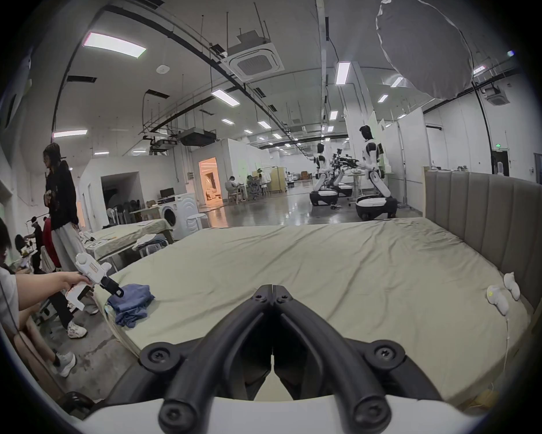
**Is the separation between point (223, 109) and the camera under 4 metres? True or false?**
False

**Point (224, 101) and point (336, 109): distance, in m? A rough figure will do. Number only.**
5.3

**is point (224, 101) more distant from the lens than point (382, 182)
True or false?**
True

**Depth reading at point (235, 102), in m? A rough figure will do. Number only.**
4.4

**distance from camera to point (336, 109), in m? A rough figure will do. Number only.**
6.3

